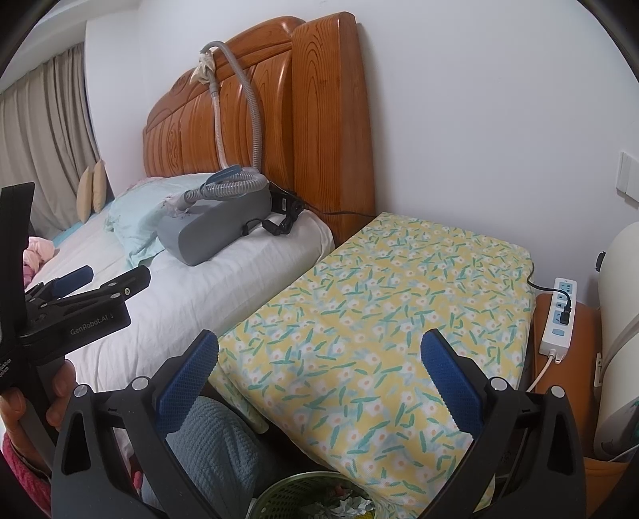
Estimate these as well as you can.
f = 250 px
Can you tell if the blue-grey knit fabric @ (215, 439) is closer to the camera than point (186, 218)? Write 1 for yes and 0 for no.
1

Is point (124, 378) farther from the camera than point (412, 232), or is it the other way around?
point (412, 232)

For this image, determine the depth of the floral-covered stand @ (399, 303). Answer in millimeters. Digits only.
365

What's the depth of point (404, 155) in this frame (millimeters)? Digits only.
530

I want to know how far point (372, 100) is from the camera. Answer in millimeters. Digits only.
492

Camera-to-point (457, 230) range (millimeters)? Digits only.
499

